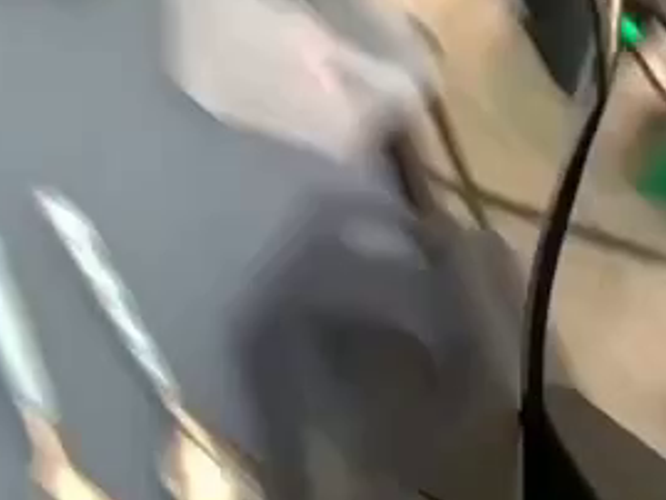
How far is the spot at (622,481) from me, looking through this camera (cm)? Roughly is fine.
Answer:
Maybe 7cm.
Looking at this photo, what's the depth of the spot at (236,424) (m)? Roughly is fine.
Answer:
That's 0.37m.
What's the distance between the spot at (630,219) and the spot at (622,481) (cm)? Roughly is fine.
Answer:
About 308cm, straight-line.
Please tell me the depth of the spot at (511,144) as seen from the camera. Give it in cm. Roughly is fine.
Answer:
It's roughly 273cm from the lens.
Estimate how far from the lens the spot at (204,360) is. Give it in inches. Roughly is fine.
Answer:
Its depth is about 15in.
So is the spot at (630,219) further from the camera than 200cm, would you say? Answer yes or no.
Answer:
Yes
